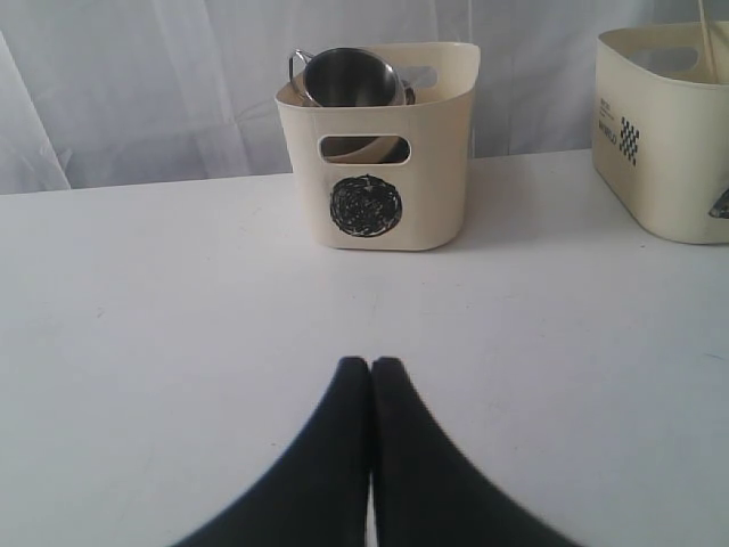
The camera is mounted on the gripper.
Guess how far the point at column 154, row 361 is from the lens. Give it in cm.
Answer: approximately 42.1 centimetres
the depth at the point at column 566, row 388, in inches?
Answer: approximately 14.2 inches
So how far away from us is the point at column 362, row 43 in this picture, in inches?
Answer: approximately 28.2 inches
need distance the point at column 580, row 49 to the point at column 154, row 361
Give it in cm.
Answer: approximately 61.9 centimetres
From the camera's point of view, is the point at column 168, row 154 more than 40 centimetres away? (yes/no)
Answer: yes
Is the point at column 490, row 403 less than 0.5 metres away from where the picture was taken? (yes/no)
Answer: yes
